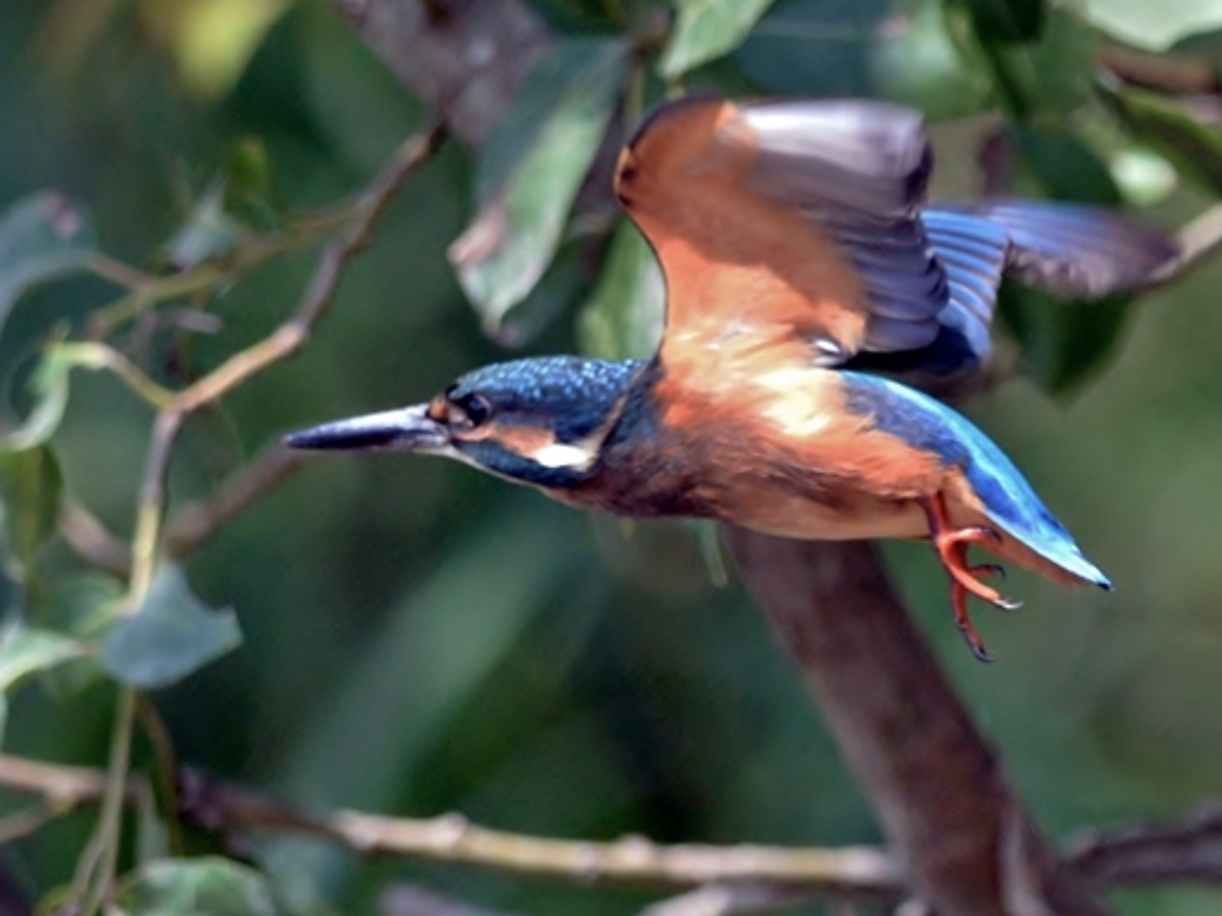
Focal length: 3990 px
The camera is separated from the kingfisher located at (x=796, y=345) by 76.6 cm.
